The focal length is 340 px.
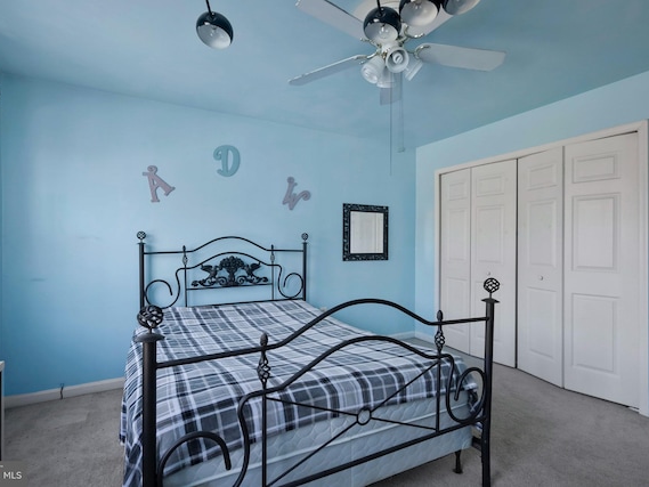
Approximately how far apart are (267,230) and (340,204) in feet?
3.06

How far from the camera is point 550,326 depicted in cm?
306

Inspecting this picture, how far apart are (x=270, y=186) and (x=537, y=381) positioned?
306 centimetres

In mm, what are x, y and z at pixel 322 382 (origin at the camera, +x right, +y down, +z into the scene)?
(-12, 582, 1405)

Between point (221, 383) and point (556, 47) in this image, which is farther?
point (556, 47)

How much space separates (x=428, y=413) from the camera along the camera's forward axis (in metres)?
1.61

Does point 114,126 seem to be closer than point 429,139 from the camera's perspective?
Yes

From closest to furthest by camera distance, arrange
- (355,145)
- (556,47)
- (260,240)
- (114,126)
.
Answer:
(556,47) → (114,126) → (260,240) → (355,145)

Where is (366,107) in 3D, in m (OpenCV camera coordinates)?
(0.38, -1.23, 3.07)

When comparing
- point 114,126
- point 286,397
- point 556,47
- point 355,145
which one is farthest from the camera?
point 355,145

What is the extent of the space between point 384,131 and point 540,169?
5.08 ft

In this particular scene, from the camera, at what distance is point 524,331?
3286mm

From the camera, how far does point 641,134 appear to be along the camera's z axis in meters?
2.50

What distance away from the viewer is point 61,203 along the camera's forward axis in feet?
8.27

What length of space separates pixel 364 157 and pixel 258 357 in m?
2.84

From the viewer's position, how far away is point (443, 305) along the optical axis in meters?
4.07

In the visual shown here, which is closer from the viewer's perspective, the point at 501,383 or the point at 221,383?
the point at 221,383

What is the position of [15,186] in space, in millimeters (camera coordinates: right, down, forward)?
(-2272, -419, 2384)

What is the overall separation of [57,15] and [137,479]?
7.47ft

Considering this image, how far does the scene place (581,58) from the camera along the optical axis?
228cm

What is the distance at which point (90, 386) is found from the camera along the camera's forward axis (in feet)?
8.53

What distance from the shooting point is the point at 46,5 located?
1688mm

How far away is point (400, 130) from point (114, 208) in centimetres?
291
